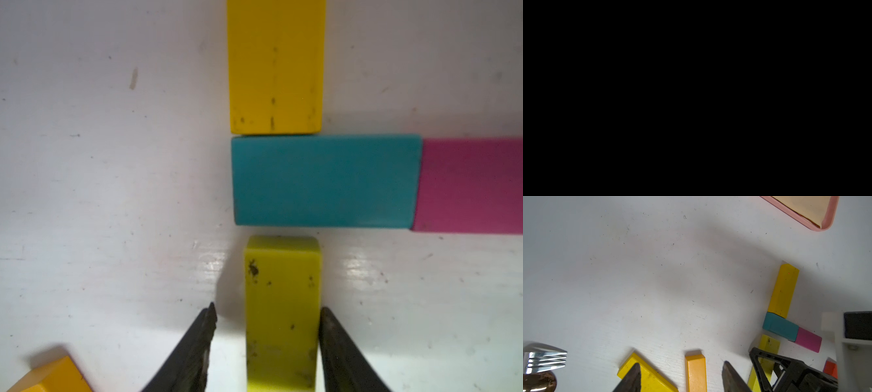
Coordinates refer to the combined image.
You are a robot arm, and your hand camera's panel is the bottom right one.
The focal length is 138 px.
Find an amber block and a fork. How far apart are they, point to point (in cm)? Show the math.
Amber block: at (696, 379), depth ≈ 20.4 cm
Fork: at (543, 359), depth ≈ 17.3 cm
Offset across the image ≈ 20.0 cm
Depth offset = 20.4 − 17.3 = 3.1 cm
Straight-line distance = √(offset across the image² + depth offset²) = √(20.0² + 3.1²) = 20.2 cm
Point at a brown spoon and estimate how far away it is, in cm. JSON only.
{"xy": [527, 388], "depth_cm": 16.8}
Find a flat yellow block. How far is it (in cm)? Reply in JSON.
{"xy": [650, 385], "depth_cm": 18.9}
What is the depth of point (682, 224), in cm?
22.3
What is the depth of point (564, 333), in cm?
18.3
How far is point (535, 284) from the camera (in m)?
0.18
